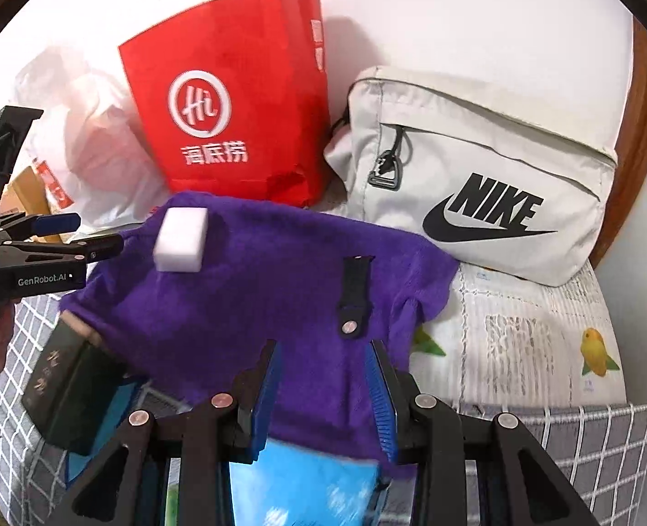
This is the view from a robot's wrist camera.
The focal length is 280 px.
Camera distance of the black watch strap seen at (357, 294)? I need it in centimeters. 25.7
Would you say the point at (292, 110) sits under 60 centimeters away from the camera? Yes.
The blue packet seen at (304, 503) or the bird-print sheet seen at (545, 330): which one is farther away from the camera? bird-print sheet
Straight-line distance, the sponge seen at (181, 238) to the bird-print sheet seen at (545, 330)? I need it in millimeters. 399
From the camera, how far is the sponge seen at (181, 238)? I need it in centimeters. 28.0
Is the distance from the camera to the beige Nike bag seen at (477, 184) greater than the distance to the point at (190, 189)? No.
